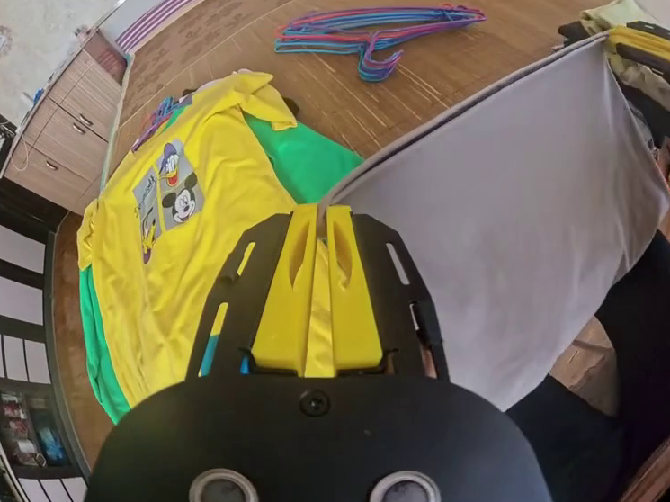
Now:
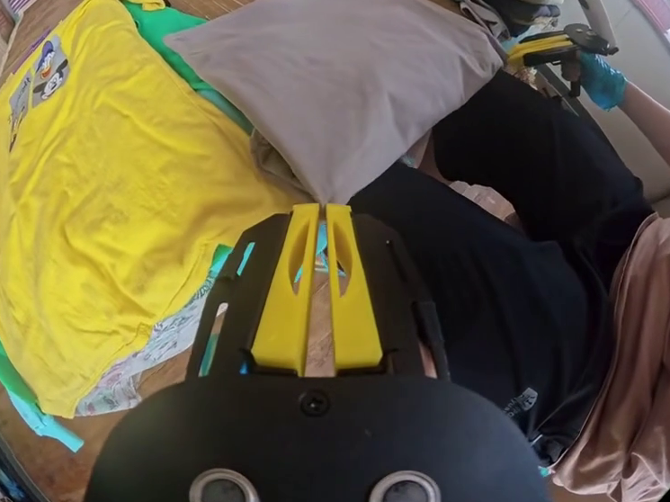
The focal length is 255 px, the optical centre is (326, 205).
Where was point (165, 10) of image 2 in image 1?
[297, 130]
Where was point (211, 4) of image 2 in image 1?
[346, 116]
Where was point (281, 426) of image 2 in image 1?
on the gripper
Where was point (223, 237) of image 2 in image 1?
hidden
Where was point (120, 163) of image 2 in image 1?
hidden
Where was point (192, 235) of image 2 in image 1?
hidden
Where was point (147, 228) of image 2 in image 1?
hidden
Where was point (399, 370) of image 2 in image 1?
on the gripper
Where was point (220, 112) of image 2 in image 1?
hidden
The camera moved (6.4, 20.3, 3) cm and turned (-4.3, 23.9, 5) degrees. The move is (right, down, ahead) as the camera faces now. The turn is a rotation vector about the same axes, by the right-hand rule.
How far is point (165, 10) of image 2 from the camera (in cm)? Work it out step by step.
In image 1: (297, 130)
Lens distortion: too large to triangulate
Depth by eye ≈ 31.8 cm
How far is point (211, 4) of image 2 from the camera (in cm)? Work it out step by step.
In image 1: (346, 116)
Lens distortion: too large to triangulate
Depth by eye ≈ 37.7 cm
